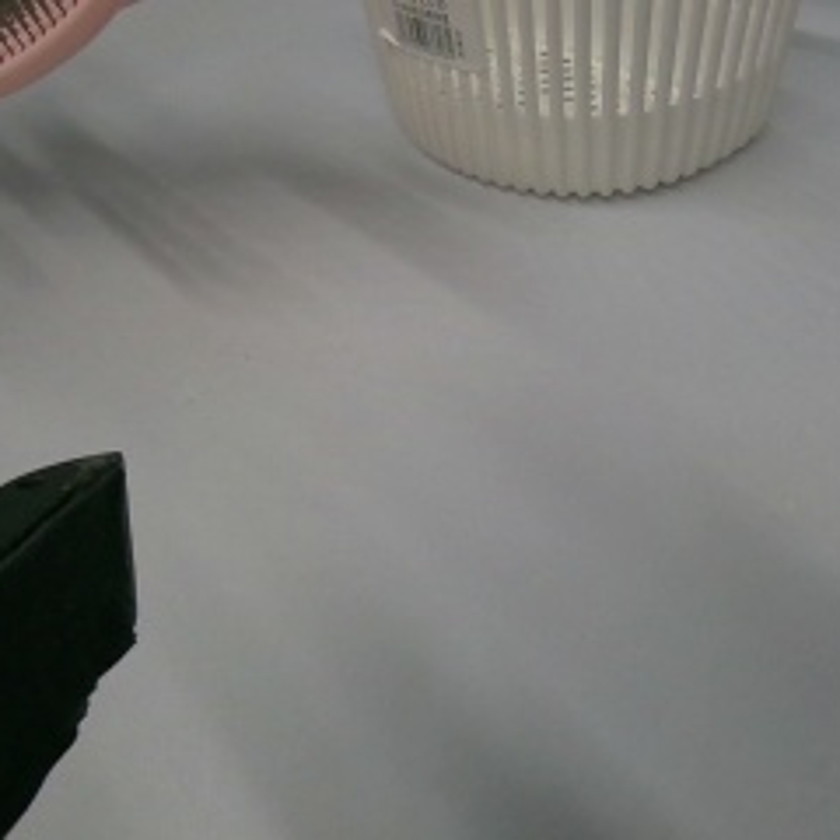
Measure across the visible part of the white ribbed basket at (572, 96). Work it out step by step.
True span ≈ 12.6 cm
Edge pixels: (393, 98), (771, 98)
Span in pixels = 771 - 393 = 378 px
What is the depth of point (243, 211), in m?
0.282
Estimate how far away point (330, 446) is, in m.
0.202
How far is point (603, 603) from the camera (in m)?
0.162
